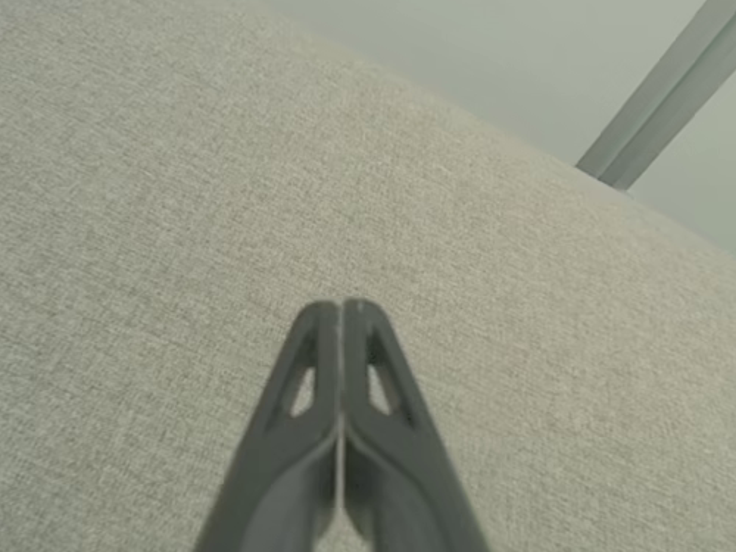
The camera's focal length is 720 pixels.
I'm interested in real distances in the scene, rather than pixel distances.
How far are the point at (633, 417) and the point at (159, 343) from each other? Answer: 176 mm
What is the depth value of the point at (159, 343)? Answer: 197 mm
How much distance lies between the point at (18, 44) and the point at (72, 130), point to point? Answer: 50 mm
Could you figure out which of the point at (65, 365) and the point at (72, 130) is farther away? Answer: The point at (72, 130)
